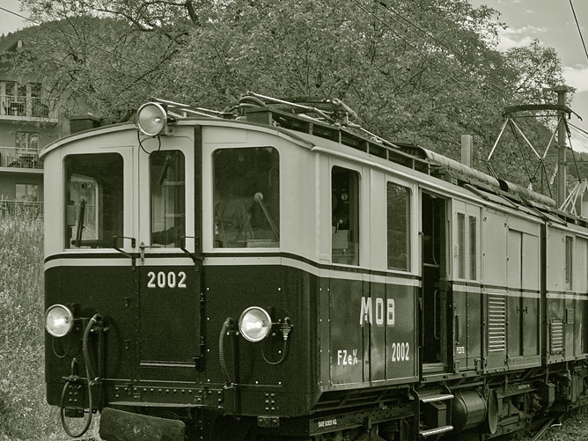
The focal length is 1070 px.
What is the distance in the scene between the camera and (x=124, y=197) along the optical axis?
9451 millimetres

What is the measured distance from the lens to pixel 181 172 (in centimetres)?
920

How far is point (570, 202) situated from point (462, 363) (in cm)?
1751

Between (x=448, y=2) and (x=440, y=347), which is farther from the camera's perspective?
(x=448, y=2)

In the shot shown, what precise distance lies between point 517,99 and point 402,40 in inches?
604

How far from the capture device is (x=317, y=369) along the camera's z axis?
8897 mm

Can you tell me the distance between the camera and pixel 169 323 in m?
9.16

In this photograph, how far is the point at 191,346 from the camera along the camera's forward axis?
29.8ft

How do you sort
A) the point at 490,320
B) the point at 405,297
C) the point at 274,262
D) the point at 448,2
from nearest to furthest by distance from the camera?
the point at 274,262
the point at 405,297
the point at 490,320
the point at 448,2

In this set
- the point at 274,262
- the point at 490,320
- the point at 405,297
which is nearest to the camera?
the point at 274,262

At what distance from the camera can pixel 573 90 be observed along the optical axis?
127ft

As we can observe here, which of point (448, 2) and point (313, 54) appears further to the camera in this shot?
point (448, 2)

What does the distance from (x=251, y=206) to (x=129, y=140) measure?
4.37ft

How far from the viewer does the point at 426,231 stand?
12054 mm

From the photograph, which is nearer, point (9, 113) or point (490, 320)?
point (490, 320)

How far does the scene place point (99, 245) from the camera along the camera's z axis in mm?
9536

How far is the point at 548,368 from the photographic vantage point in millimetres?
17460

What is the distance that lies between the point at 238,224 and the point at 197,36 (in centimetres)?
1419

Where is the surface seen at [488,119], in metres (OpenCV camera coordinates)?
(4.88, -2.54, 27.40)

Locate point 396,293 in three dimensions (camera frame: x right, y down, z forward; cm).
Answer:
(102, 73, 1069)

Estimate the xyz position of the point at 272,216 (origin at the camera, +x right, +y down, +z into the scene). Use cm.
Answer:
(-18, -4, 892)

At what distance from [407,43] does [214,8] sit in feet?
21.8

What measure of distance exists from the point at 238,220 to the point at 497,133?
2228 cm
